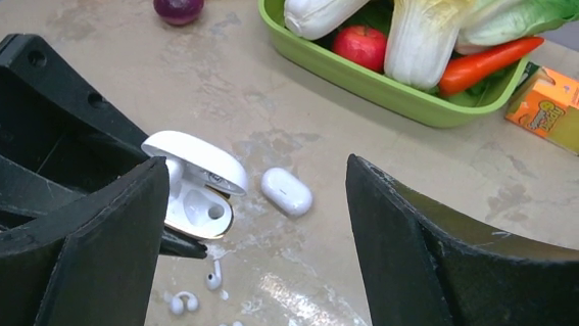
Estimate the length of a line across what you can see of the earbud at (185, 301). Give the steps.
Actual size ≈ 2.9 cm
Endpoints: (170, 306), (197, 298)
Size in pixels = √((197 - 170)² + (306 - 298)²) = 28 px
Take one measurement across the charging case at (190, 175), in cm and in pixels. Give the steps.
Actual size ≈ 4.2 cm
Endpoints: (167, 226), (206, 142)
Size in pixels = √((206 - 167)² + (226 - 142)²) = 93 px
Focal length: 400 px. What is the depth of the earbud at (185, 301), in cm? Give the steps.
Depth = focal length · actual size / size in pixels = 400 · 2.9 / 28 = 41.4 cm
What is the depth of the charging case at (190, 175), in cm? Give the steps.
Depth = focal length · actual size / size in pixels = 400 · 4.2 / 93 = 18.1 cm
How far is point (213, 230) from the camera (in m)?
0.185
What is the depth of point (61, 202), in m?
0.172
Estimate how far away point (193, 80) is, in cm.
58.2
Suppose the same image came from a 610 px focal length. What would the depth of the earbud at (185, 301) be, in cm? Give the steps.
Depth = focal length · actual size / size in pixels = 610 · 2.9 / 28 = 63.2 cm
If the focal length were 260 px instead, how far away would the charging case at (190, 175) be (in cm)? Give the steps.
Depth = focal length · actual size / size in pixels = 260 · 4.2 / 93 = 11.7 cm
